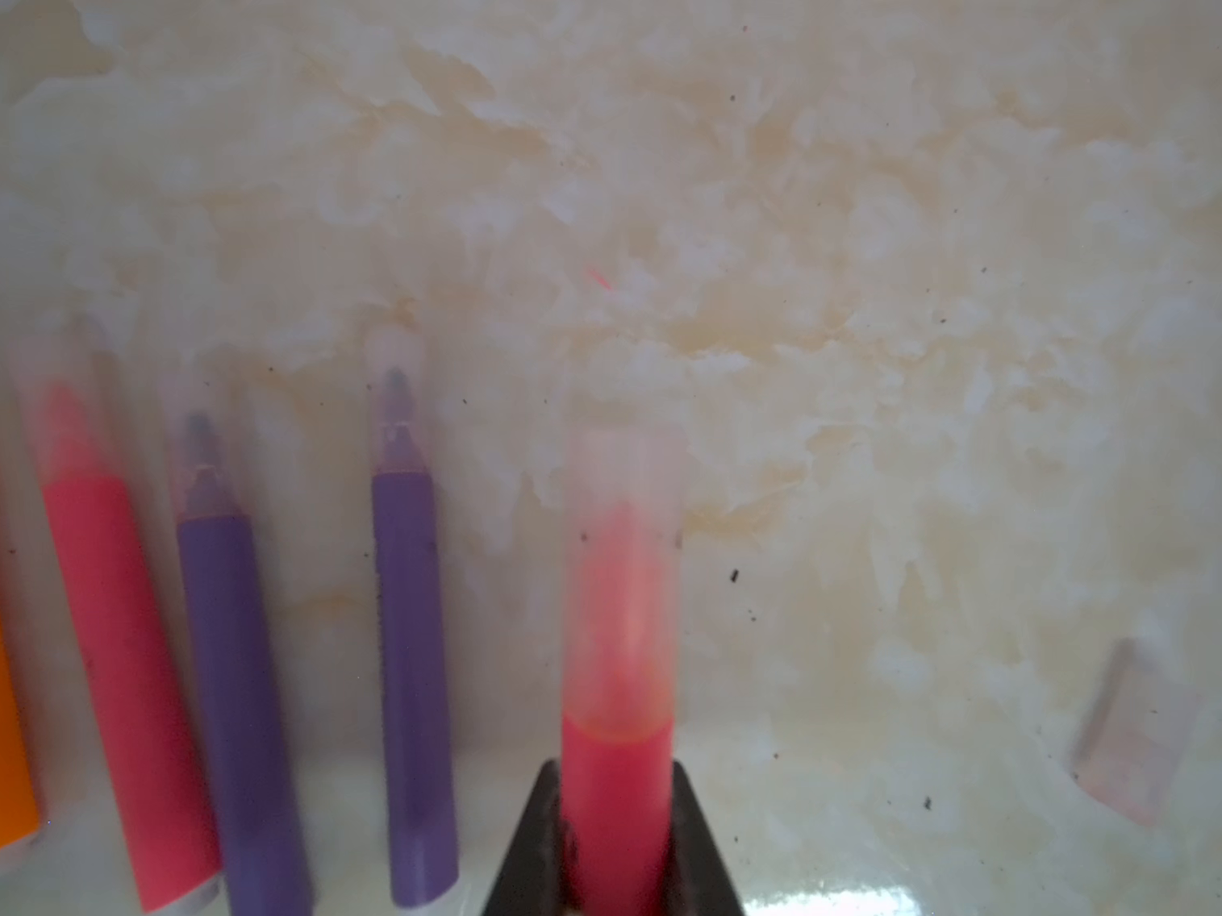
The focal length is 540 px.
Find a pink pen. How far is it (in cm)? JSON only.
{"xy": [615, 855], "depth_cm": 7.4}
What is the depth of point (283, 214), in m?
0.15
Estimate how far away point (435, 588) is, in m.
0.14
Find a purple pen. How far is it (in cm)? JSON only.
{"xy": [415, 717], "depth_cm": 13.0}
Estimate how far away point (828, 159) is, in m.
0.17
